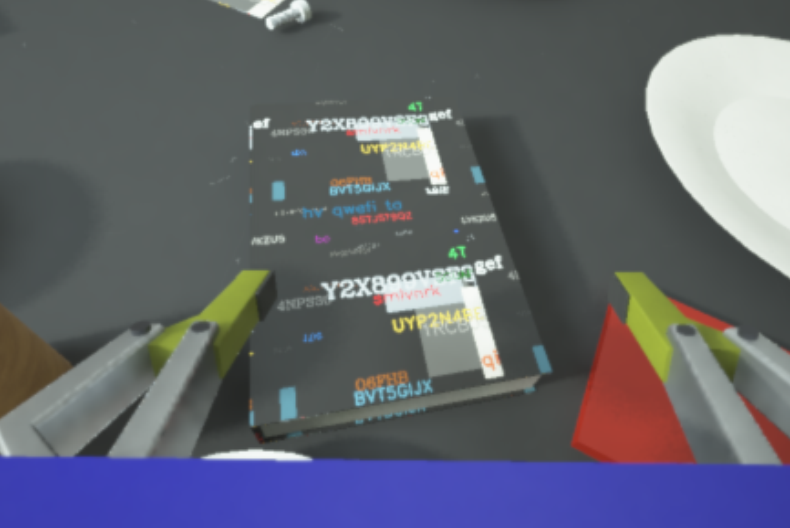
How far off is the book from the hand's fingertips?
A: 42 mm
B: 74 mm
B
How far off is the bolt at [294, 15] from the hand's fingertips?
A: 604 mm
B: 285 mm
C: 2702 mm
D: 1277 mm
B
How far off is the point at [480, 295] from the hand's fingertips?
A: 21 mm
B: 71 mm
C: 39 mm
B
